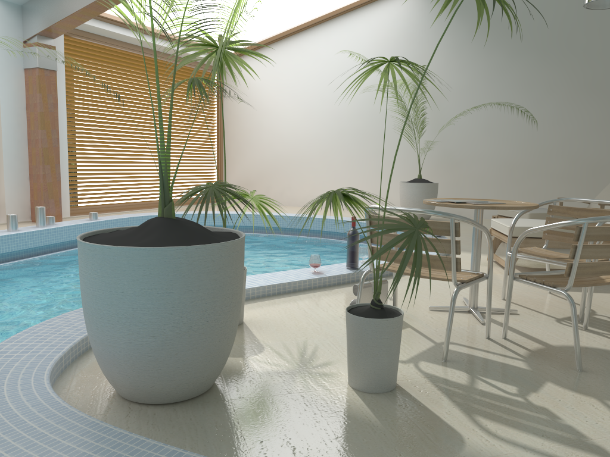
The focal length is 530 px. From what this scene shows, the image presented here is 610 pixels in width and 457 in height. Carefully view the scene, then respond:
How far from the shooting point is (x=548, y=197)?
902 cm

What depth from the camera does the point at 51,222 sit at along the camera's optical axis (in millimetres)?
6828

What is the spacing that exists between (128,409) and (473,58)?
9.00 m

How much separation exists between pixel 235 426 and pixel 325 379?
1.79 feet

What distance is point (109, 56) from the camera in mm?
9441

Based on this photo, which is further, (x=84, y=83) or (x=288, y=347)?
(x=84, y=83)

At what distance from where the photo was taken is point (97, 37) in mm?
8842

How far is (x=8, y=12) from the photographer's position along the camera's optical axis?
23.8 ft

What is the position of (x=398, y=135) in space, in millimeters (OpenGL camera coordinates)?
(1800, 1788, -10132)

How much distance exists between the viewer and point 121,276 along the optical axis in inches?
73.3

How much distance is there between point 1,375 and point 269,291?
1.91m

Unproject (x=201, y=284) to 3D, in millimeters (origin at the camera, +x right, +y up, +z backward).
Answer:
(-378, -206, -1931)

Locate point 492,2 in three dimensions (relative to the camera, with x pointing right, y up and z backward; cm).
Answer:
(323, 391, -912)

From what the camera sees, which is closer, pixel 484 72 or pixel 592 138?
pixel 592 138

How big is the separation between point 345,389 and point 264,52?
10186mm

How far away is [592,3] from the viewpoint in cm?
655

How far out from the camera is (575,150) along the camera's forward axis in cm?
875

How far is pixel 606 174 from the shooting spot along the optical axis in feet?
28.1

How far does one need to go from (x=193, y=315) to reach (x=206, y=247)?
254 mm

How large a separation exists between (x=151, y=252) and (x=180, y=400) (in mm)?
634

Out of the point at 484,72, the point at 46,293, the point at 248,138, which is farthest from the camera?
the point at 248,138

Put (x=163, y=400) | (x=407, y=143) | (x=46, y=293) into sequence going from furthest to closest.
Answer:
(x=407, y=143) > (x=46, y=293) > (x=163, y=400)

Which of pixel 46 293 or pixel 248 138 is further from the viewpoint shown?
pixel 248 138
